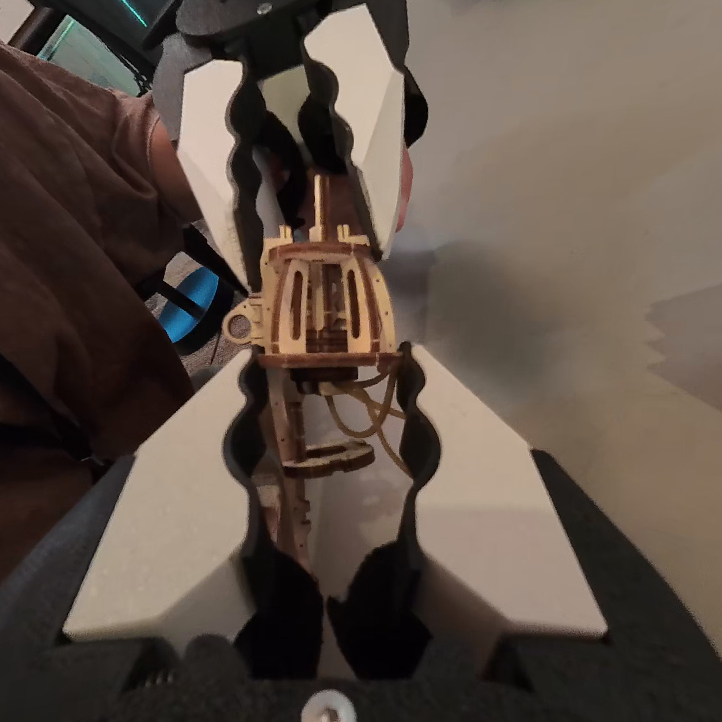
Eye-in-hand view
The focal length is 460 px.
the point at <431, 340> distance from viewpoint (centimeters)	25.1
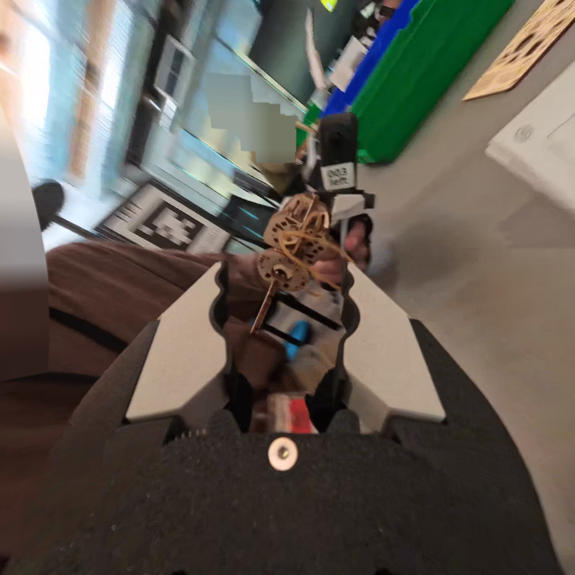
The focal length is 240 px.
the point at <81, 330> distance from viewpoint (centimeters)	29.4
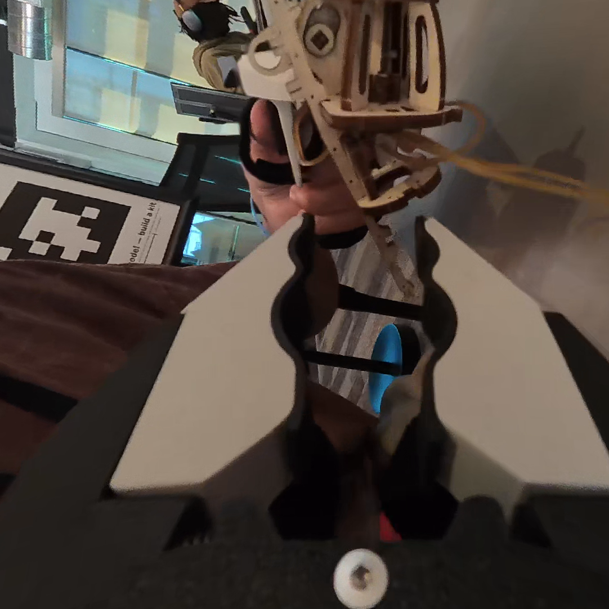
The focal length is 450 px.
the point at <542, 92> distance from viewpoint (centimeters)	18.7
